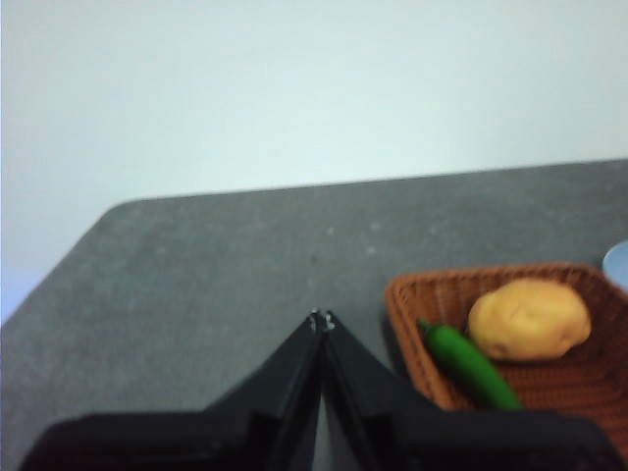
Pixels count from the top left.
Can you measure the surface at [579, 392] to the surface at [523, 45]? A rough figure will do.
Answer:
Looks like 61cm.
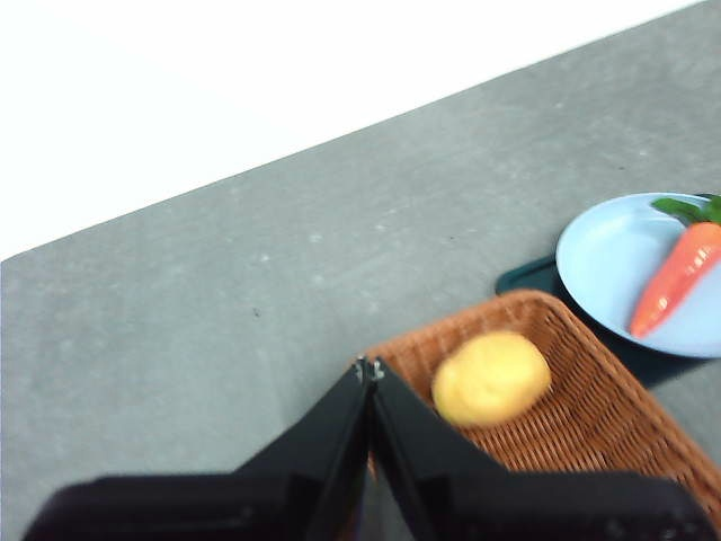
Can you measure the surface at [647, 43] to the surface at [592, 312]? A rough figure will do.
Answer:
Looks like 57cm.
